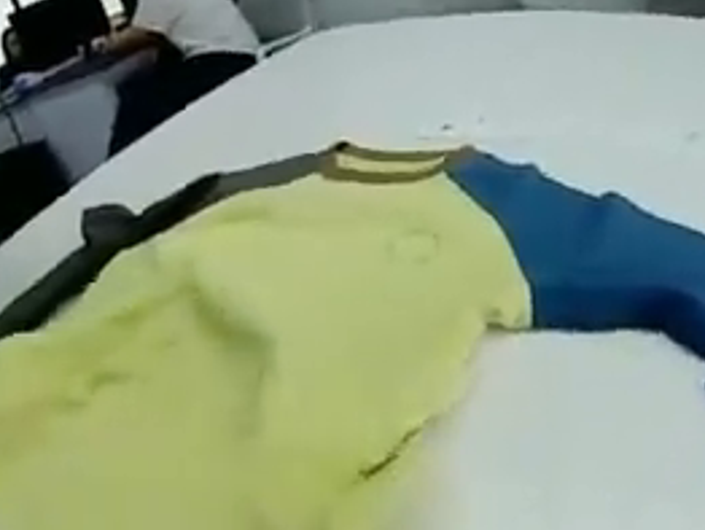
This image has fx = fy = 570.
Q: hey which is further back, the point at 515,326 or the point at 684,472
Options: the point at 515,326 | the point at 684,472
A: the point at 515,326
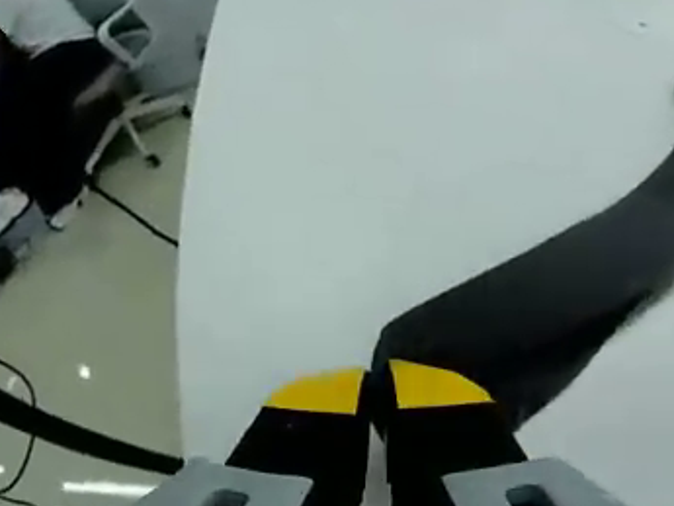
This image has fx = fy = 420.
Q: hey which is further back, the point at 407,145 or the point at 575,26
Options: the point at 407,145 | the point at 575,26
A: the point at 575,26
